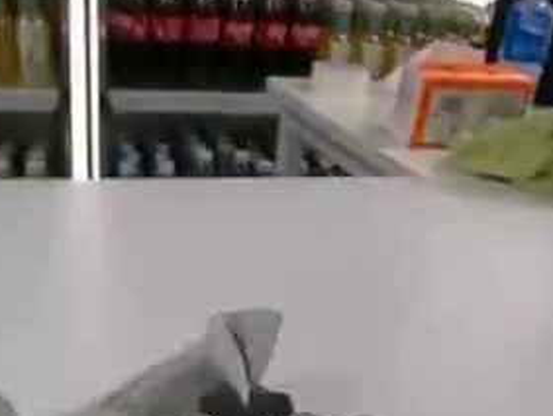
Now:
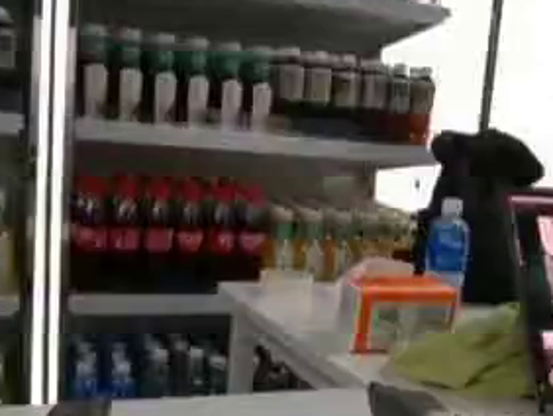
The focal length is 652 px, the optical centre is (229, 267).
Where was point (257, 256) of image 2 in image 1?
[312, 49]
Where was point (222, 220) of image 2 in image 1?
[274, 9]
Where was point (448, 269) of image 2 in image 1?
[524, 60]
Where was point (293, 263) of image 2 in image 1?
[349, 58]
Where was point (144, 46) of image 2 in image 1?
out of view
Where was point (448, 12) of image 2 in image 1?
out of view
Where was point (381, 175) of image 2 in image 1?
out of view
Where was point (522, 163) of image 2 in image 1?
out of view
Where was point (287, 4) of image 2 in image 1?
out of view
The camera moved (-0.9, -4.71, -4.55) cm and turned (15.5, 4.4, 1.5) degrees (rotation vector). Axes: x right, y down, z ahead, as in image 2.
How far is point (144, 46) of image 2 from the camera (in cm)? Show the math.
Same point in image 1: out of view, so can't triangulate
Depth ≈ 136.4 cm
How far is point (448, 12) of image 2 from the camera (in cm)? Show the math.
Same point in image 1: out of view, so can't triangulate
Depth ≈ 158.6 cm
